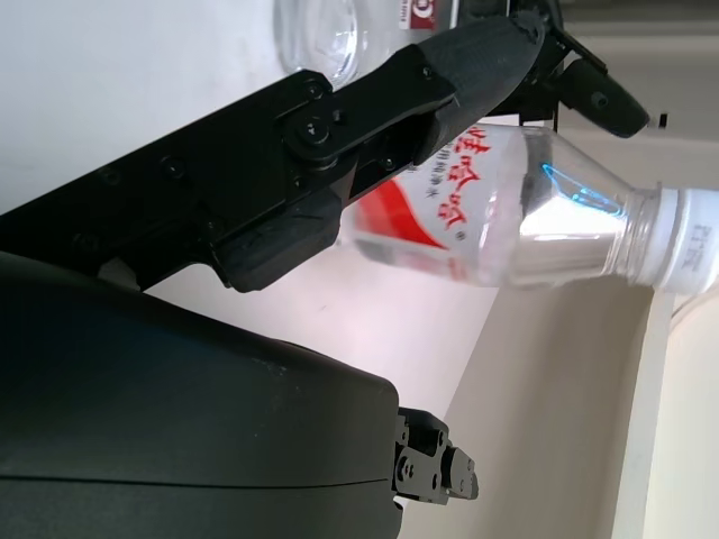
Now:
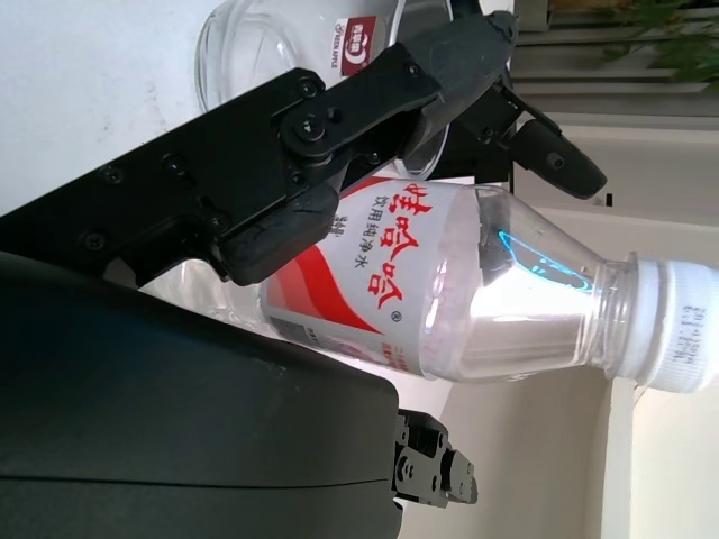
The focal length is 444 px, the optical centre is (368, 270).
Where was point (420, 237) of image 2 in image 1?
[481, 172]
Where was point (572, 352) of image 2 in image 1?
[602, 263]
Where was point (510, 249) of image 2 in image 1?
[554, 181]
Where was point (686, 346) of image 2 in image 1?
[693, 257]
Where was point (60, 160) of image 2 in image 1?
[181, 113]
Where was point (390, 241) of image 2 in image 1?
[456, 176]
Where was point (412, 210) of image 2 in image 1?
[474, 150]
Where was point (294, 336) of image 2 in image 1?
[375, 254]
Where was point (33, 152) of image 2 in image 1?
[164, 108]
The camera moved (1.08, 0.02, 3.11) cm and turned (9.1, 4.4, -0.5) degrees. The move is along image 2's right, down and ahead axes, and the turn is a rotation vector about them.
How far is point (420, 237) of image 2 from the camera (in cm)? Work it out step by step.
Same point in image 1: (481, 172)
Lens distortion: small
Corrected for the turn = (481, 172) rotated by (-9.1, -4.4, 0.5) degrees = (444, 246)
Disparity in x = 444 − 420 = 24 px
Pixels from centre = 444 − 368 = 76 px
Depth = (focal length × move right − pixels from centre × move ahead) ÷ disparity = (444 × 1.08 − 76 × 3.11) ÷ 24 = (479.52 − 236.36) ÷ 24 = 243.16 ÷ 24 = 10.1 cm
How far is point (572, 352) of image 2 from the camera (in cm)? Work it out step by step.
Same point in image 1: (602, 263)
Lens distortion: small
Corrected for the turn = (602, 263) rotated by (-9.1, -4.4, 0.5) degrees = (562, 335)
Disparity in y = 335 − 352 = -17 px
Pixels from centre = 335 − 270 = 65 px
Depth = (focal length × move down − pixels from centre × move ahead) ÷ disparity = (444 × 0.02 − 65 × 3.11) ÷ (-17) = (8.88 − 202.15) ÷ (-17) = -193.27 ÷ (-17) = 11.4 cm
